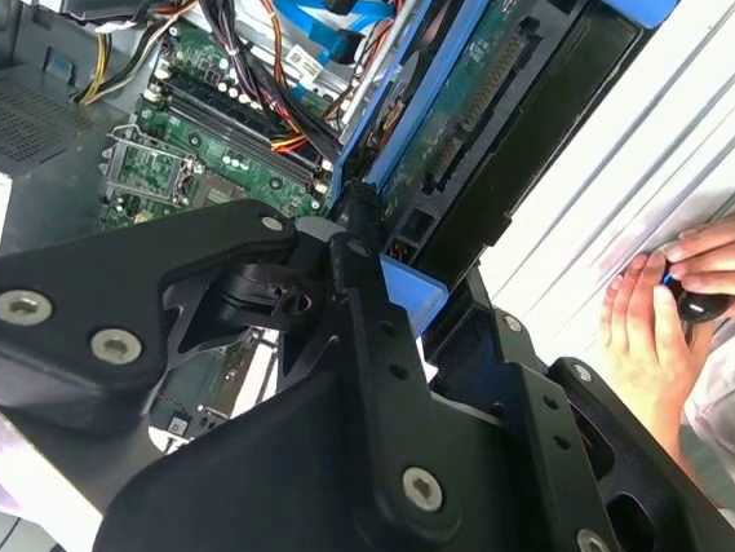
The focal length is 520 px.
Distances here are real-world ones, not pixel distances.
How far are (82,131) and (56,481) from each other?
38.5 cm

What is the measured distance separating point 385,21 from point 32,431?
1.013 feet

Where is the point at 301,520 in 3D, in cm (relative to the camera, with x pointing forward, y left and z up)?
(6.1, 0.8, -2.9)

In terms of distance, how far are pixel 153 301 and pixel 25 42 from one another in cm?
45.2

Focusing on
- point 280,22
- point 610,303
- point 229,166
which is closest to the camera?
point 280,22

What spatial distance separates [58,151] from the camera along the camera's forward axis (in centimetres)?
34.6

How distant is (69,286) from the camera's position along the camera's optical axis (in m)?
0.070

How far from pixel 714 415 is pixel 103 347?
0.846 m

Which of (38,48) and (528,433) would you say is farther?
(38,48)

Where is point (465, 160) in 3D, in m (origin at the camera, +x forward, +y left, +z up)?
(0.113, -0.022, 0.026)

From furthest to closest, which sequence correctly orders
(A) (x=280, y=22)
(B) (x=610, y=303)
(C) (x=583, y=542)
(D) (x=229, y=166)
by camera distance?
(B) (x=610, y=303) > (D) (x=229, y=166) > (A) (x=280, y=22) > (C) (x=583, y=542)

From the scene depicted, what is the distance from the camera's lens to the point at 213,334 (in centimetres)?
10.7

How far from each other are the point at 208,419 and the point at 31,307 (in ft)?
1.285

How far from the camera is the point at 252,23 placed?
387 millimetres

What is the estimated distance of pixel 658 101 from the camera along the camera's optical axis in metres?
0.405

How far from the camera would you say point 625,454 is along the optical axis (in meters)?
0.098

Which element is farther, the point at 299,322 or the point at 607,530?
the point at 299,322

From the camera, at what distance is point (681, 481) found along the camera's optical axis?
0.091m

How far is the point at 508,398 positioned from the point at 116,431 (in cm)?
6.6

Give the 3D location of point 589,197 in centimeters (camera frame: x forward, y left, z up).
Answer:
(45.0, -19.7, 7.0)

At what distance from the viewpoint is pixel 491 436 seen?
0.087 meters

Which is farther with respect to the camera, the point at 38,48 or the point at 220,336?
the point at 38,48

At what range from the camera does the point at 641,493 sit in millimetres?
93
